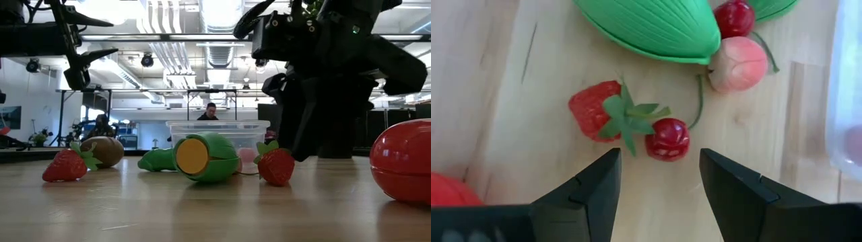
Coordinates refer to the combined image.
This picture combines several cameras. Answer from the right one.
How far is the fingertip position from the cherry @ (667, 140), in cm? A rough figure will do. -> 1 centimeter.
